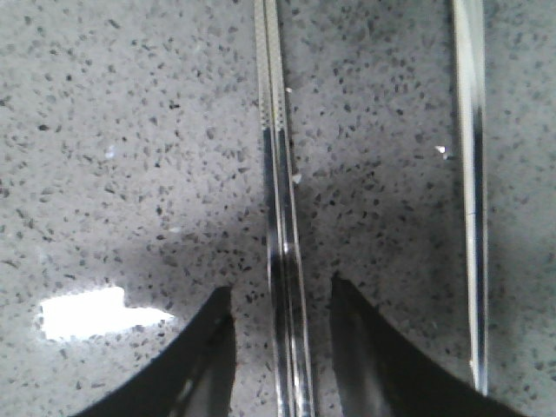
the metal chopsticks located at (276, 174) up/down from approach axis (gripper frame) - up 3 centimeters
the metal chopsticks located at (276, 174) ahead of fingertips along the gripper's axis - 3 centimeters
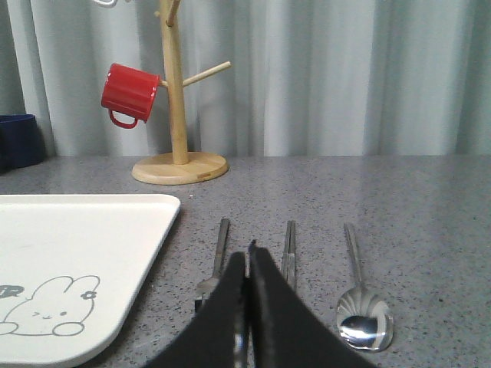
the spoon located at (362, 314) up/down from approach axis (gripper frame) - down 11 centimeters
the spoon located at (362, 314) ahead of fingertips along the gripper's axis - 11 centimeters
